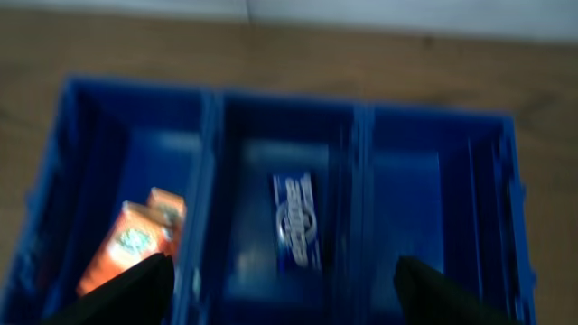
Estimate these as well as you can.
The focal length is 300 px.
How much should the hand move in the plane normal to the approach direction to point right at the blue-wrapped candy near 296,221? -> 5 mm right, 71 mm down.
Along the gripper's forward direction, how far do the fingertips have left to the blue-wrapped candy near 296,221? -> 105 mm.
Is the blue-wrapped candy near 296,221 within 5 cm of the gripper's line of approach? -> No.
